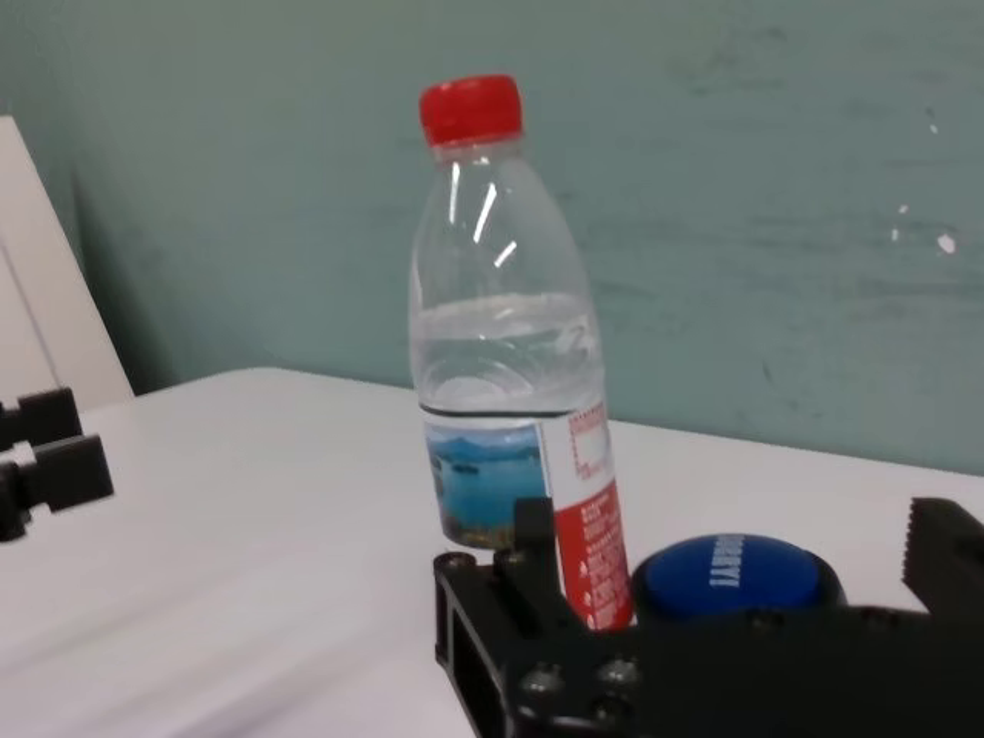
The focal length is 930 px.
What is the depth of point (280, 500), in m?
0.597
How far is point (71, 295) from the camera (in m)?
1.073
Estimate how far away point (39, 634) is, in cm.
46.0
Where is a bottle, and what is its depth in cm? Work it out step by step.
Location: (508, 368)
Edges: (413, 368), (601, 345)
Size in the image = √((601 − 413)² + (368 − 345)²) = 189 px
Real size ≈ 6.1 cm
Distance from the camera = focal length × real size / size in the image = 930 × 6.1 / 189 = 30.0 cm
